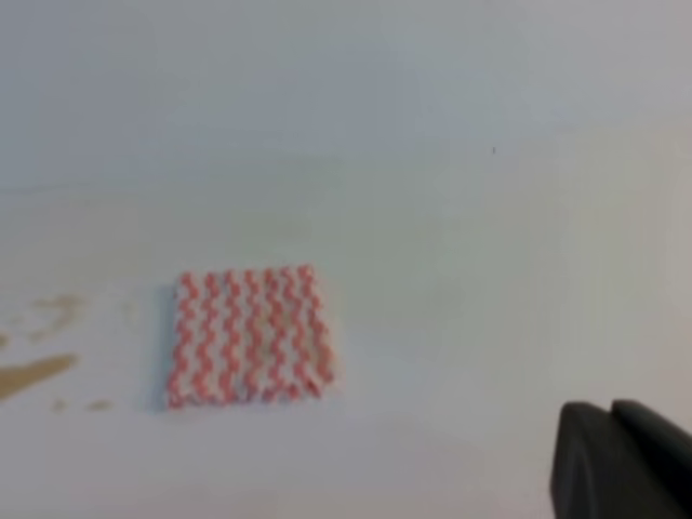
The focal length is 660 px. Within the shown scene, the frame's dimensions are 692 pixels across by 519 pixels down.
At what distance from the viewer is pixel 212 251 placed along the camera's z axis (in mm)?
484

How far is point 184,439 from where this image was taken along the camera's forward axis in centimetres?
34.2

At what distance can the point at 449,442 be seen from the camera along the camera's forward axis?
1.122 ft

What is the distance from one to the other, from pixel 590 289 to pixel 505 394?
0.407ft

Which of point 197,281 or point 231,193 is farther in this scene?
point 231,193

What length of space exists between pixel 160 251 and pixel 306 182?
150mm

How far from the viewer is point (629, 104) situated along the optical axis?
630 millimetres

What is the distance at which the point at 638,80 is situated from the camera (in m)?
0.617

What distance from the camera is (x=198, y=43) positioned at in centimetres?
53.7

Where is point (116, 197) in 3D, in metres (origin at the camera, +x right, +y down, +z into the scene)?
(-0.181, -0.068, 0.549)

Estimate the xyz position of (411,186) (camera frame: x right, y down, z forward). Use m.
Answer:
(0.066, -0.079, 0.563)

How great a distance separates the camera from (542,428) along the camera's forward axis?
13.81 inches

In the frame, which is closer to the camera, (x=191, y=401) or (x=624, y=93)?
(x=191, y=401)

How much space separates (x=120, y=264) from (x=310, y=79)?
0.230 m

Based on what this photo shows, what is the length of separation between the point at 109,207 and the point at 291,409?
0.885 feet

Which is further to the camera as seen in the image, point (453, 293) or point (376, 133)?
point (376, 133)

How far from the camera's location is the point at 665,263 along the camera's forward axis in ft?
1.555

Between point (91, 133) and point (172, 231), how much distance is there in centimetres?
13.6

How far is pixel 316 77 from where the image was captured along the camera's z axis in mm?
567

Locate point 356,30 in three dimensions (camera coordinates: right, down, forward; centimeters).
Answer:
(1.8, -20.6, 55.1)

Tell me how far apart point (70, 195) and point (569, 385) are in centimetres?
41.4
